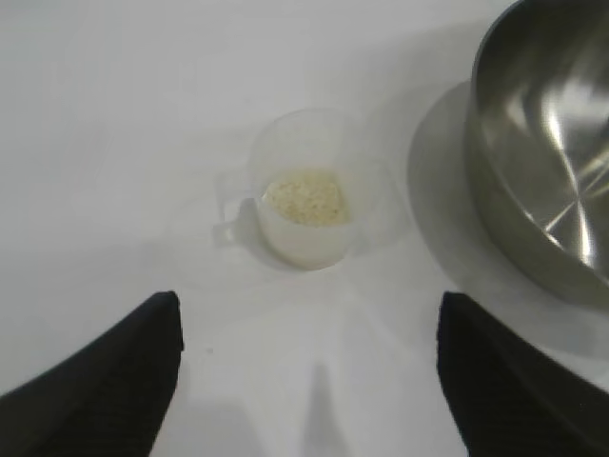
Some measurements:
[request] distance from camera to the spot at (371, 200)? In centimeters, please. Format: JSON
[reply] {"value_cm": 32.3}
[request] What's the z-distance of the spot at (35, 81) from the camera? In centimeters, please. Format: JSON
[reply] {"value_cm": 34.5}
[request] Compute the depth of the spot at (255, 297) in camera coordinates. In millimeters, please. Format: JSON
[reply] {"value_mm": 288}
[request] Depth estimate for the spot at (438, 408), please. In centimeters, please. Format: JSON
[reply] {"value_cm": 26.9}
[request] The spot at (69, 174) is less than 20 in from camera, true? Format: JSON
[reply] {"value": true}
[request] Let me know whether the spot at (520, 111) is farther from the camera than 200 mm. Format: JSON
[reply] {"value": true}
